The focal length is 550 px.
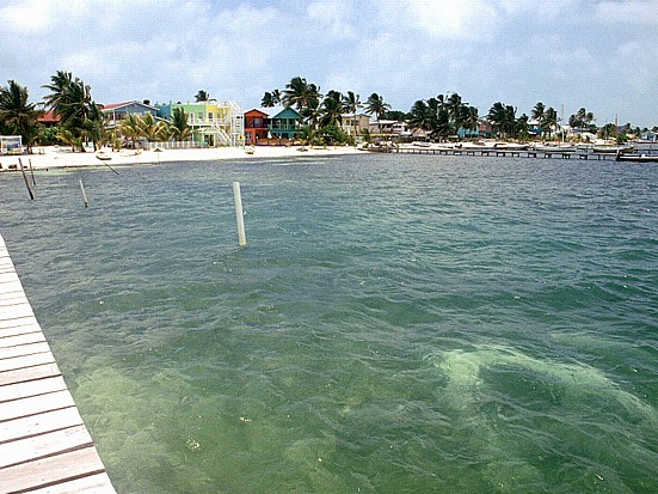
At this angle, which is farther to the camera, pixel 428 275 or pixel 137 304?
pixel 428 275

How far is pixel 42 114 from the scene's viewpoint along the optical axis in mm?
71778

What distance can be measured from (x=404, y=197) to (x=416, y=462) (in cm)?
3010

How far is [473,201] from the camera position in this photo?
1333 inches

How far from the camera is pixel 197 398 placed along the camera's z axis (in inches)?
305

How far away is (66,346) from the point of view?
941cm

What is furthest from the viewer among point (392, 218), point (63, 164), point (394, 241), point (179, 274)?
point (63, 164)

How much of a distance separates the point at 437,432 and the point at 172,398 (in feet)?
12.0

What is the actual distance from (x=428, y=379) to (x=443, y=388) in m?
0.32

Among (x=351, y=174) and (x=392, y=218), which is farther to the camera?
(x=351, y=174)

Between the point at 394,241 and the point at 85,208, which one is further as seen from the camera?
the point at 85,208

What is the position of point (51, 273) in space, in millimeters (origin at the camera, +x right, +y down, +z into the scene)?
(-7615, 723, 14614)

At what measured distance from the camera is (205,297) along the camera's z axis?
12.5m

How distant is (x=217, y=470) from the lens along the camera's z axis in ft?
20.1

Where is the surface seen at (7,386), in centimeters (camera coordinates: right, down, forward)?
(-297, 129, 490)

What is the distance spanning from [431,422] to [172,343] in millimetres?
4806

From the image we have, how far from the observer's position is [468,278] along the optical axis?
14.9m

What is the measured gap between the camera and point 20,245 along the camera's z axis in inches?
733

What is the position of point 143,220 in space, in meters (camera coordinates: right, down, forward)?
(-8.38, -1.19, 24.32)

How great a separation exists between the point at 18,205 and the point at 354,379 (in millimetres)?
27934

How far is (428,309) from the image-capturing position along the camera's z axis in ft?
39.5

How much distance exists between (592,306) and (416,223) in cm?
1264

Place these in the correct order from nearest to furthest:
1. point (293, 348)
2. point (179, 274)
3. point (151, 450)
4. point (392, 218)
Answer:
point (151, 450), point (293, 348), point (179, 274), point (392, 218)
